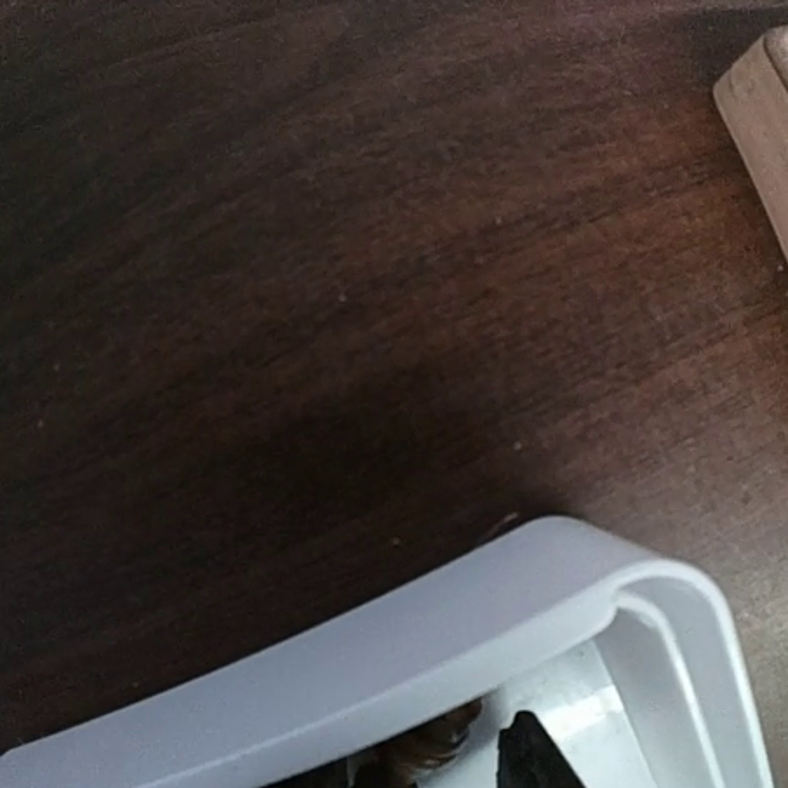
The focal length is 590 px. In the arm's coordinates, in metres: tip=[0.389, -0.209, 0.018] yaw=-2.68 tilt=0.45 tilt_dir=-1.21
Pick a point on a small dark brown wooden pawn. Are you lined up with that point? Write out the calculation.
Small dark brown wooden pawn: at (387, 783)
Going straight down, the gripper lands at: (422, 737)
Error right in the image ≈ -0.007 m
Error up in the image ≈ -0.007 m
Image right, in the arm's axes = (cos(yaw), sin(yaw)) = (cos(-2.68), sin(-2.68)) = (-0.895, -0.445)
Image up, in the arm's axes = (-sin(yaw), cos(yaw)) = (0.445, -0.895)
Move = error right * image right + error up * image up = -0.007 * (-0.895, -0.445) + (-0.007) * (0.445, -0.895) = (0.003, 0.009) m
Target = tip + move = (0.389, -0.209) + (0.003, 0.009) = (0.392, -0.200) m
Length of the move = sqrt(0.003^2 + 0.009^2) = 0.009 m
Lined up (within 0.02 m)? 0.009 < 0.02, so yes
